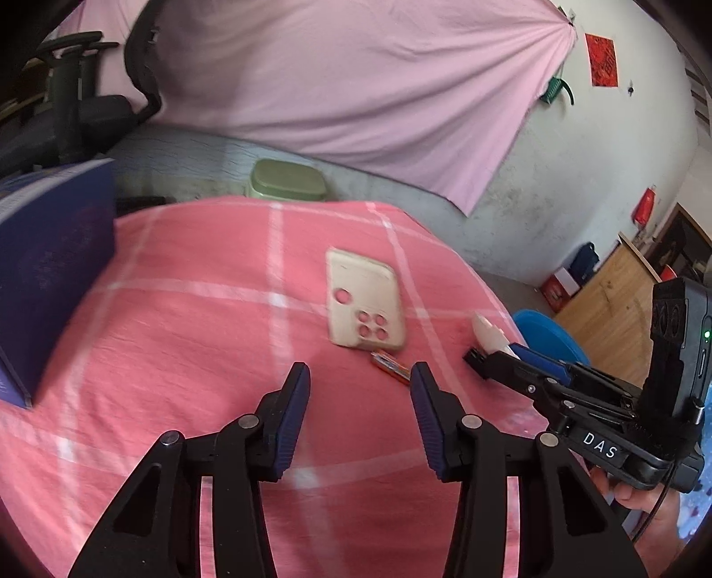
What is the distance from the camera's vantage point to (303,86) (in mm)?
642

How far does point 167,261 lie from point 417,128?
3.128 feet

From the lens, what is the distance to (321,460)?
0.100 m

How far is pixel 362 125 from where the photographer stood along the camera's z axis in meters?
0.782

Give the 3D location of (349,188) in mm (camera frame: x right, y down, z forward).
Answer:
(-31, -439, 1014)

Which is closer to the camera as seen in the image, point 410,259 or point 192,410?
point 192,410

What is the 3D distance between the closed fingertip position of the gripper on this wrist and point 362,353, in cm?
2.6

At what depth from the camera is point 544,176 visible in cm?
108.9

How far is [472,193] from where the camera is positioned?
1013 mm

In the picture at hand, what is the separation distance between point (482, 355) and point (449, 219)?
3.883 ft

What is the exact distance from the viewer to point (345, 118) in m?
0.755

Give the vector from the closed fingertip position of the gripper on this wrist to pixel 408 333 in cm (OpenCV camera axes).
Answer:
(3.5, -1.2, 5.2)

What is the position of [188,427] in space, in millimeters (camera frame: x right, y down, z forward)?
(-67, 51, 85)

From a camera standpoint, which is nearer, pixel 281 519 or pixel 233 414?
pixel 281 519

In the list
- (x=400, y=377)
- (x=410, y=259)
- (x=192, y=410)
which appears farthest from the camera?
(x=410, y=259)

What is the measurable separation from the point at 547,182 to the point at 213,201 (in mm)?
1583

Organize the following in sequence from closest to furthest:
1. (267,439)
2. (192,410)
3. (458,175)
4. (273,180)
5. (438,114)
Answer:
(267,439) → (192,410) → (273,180) → (438,114) → (458,175)

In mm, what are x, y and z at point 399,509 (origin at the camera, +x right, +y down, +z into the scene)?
(18, 91, 92)

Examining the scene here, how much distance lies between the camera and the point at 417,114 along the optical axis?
775mm

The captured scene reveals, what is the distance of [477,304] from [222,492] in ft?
0.791

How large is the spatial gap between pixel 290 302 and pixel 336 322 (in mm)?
30

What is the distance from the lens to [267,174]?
2.357ft

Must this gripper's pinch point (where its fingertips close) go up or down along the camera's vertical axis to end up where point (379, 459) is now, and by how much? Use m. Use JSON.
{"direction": "down", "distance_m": 0.038}

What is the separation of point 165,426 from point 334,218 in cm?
20.3

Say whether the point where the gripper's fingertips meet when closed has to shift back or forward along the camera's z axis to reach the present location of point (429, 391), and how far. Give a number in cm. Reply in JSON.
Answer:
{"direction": "back", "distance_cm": 4.0}

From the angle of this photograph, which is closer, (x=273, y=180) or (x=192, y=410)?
(x=192, y=410)

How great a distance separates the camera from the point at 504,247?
4.750 ft
